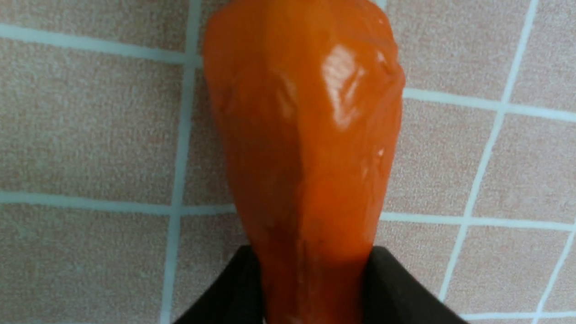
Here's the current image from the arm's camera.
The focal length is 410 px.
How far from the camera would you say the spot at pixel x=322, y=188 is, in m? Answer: 0.083 m
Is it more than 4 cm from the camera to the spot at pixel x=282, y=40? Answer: yes
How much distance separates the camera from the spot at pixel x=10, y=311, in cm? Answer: 10.9 cm
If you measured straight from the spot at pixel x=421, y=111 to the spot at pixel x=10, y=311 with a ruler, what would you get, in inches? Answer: 4.9 in
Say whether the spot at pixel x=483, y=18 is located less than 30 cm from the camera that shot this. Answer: yes
